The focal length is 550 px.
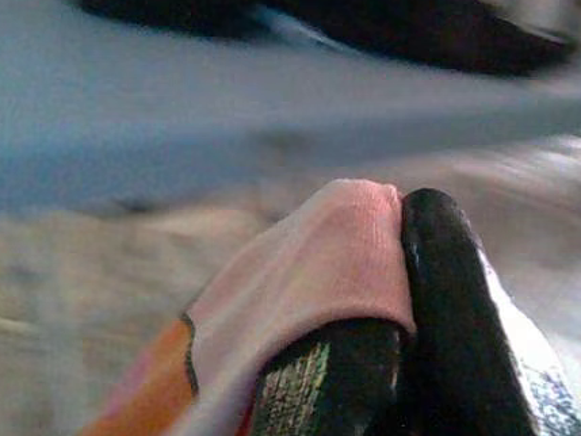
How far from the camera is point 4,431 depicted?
96.0cm

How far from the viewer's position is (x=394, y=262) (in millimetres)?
72

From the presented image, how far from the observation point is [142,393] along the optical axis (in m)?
0.10

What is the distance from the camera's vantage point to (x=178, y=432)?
7.1cm

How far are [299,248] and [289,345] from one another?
0.067ft

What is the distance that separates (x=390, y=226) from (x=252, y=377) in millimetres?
31

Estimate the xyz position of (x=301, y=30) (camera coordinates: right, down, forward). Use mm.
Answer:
(9, -150, 428)

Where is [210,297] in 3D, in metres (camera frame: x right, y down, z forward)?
(-0.016, 0.016, 0.112)

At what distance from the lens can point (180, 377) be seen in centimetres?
9.8

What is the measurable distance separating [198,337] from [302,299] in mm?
41

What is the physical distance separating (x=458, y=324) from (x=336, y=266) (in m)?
0.02

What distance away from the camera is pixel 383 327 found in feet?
0.20

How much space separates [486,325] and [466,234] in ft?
0.06

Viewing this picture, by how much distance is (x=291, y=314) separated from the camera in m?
0.06

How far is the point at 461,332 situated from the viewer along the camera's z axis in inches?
2.36

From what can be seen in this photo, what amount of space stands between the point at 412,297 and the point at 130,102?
0.28 m

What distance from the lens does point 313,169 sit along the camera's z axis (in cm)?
31.6

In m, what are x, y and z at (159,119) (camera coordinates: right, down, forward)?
(-0.069, -0.052, 0.292)
